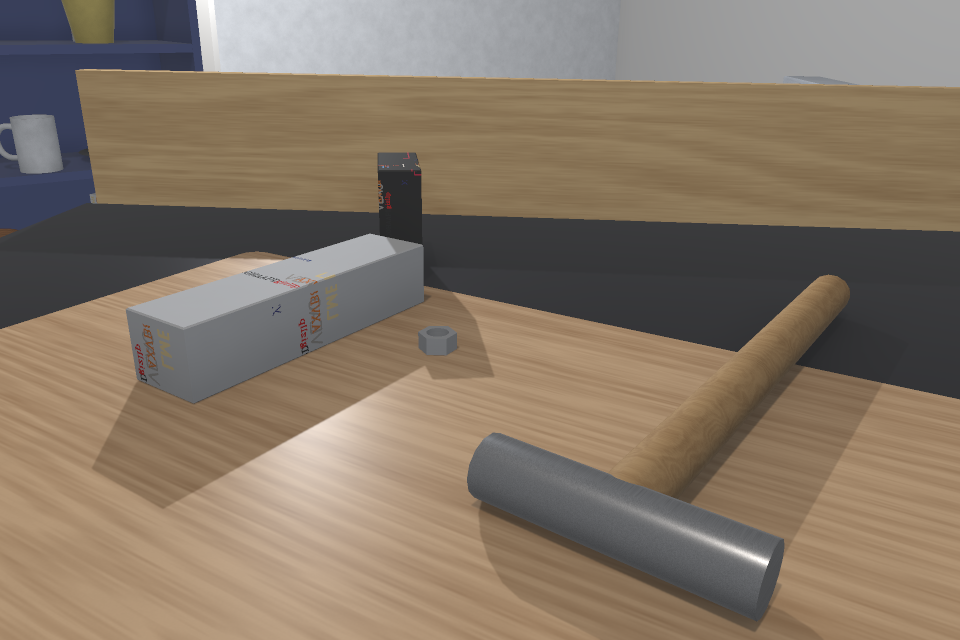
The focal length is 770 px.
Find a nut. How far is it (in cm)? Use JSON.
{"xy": [437, 340], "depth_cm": 43.1}
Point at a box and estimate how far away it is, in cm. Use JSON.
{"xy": [271, 314], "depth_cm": 40.5}
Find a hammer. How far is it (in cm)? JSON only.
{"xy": [667, 465], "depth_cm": 28.7}
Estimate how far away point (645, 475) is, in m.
0.278
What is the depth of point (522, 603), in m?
0.251
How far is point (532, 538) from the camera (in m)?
0.283
